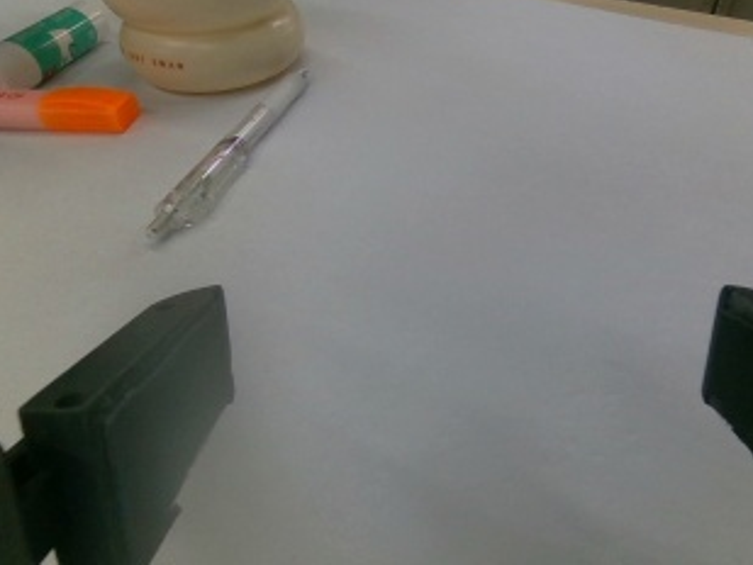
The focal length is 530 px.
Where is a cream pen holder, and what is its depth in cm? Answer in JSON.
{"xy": [213, 32], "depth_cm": 26.6}
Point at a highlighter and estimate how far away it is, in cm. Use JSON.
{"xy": [64, 108], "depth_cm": 25.5}
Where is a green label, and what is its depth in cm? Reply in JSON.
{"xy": [59, 40], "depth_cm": 30.9}
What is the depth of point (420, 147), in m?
0.25
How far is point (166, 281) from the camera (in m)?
0.18
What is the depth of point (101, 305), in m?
0.18
